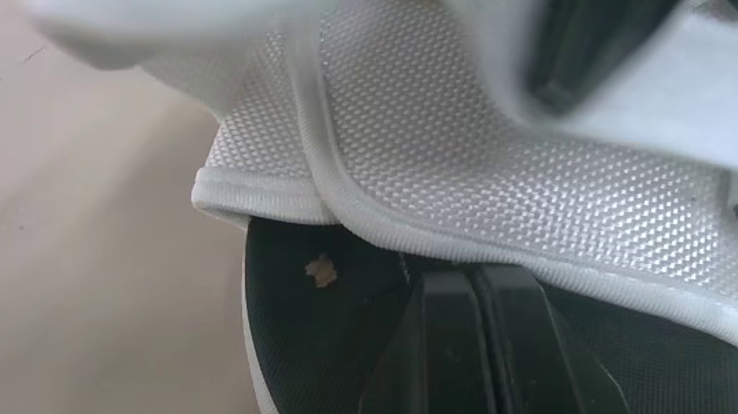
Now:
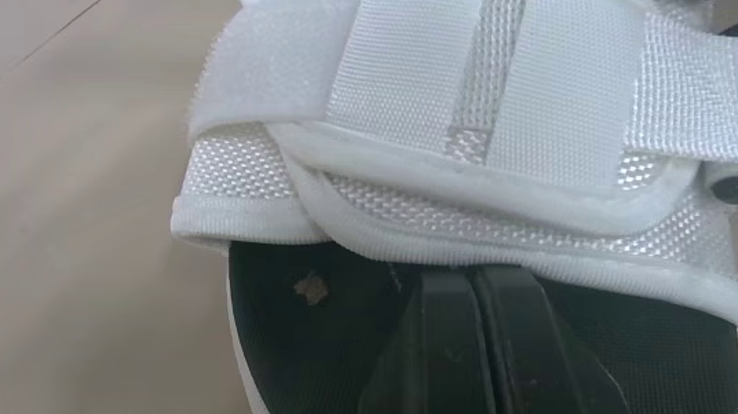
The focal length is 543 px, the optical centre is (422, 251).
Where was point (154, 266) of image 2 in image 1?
[154, 261]
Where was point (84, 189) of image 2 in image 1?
[84, 183]
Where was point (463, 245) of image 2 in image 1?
[470, 239]
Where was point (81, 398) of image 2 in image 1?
[78, 393]
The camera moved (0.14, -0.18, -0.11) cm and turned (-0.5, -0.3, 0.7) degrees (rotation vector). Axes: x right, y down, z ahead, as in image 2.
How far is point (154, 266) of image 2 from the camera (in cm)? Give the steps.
In image 1: (154, 261)
Lens distortion: small
Corrected for the turn = (154, 261) rotated by (0.5, 0.3, -0.7) degrees = (158, 259)
Parallax in y = 259 - 266 = -7 px, too small to triangulate
Depth: about 13.9 cm
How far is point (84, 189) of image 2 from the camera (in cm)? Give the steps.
In image 1: (84, 183)
Lens distortion: small
Corrected for the turn = (84, 183) rotated by (0.5, 0.3, -0.7) degrees = (87, 183)
Parallax in y = 183 - 189 = -6 px, too small to triangulate
Depth: about 16.2 cm
